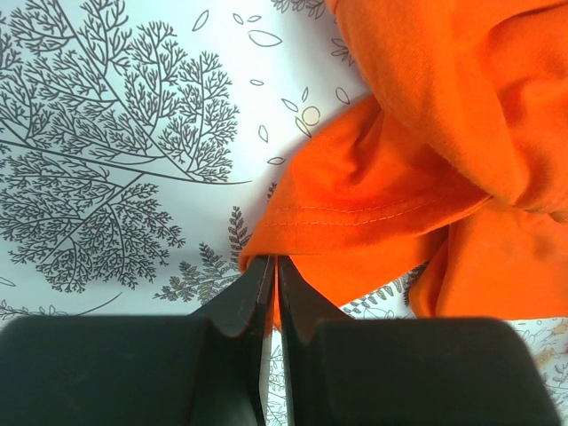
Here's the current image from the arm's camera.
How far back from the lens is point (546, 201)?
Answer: 11.2 centimeters.
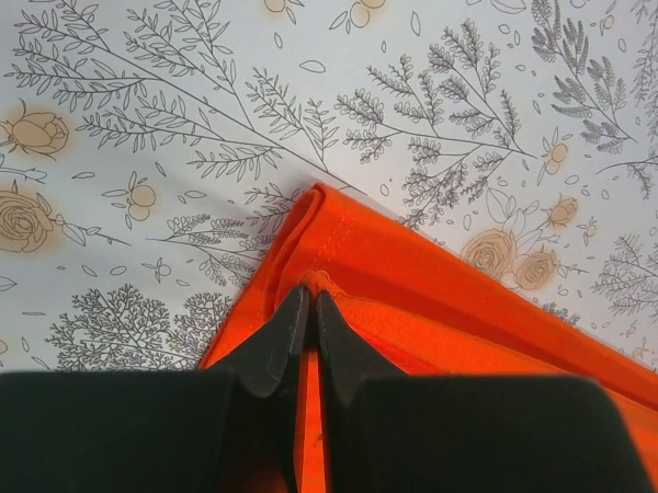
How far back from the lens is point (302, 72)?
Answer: 18.5 centimeters.
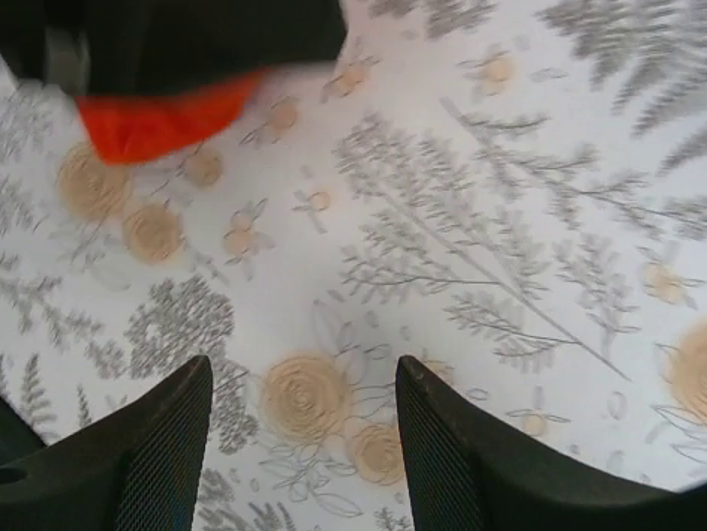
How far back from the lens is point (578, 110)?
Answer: 25.2 centimeters.
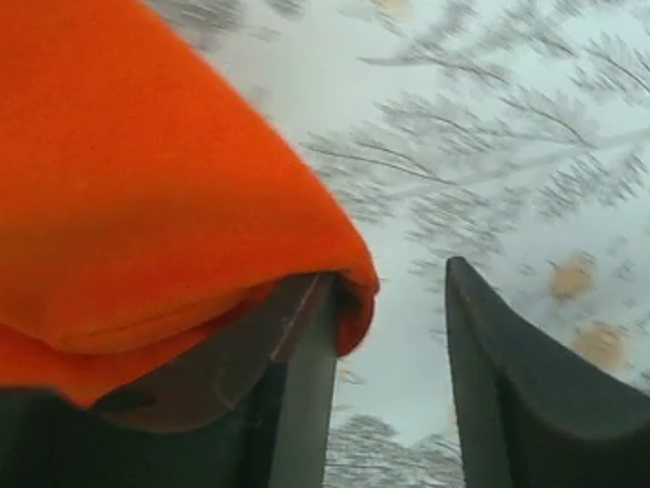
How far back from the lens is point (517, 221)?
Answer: 25.7 centimeters.
